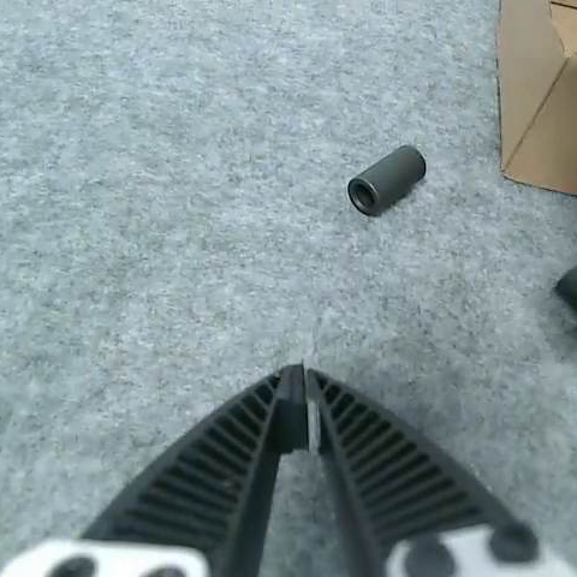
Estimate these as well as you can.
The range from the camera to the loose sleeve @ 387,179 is 19.0 centimetres.
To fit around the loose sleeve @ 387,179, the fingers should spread 1.5 centimetres.
